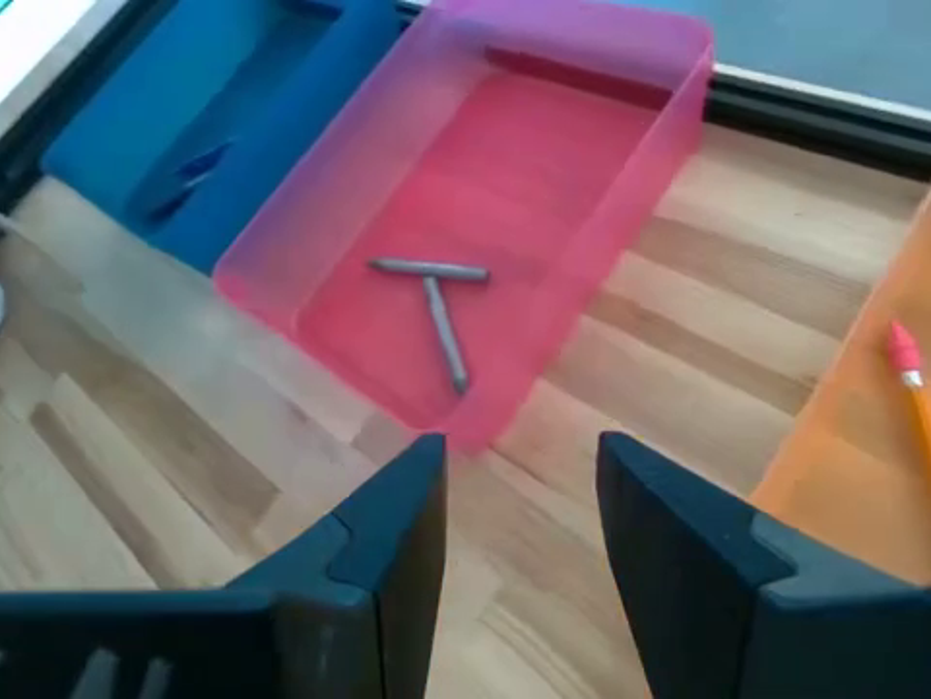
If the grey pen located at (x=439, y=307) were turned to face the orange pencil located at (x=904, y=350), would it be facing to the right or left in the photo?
right
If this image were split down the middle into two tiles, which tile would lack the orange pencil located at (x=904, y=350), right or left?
left
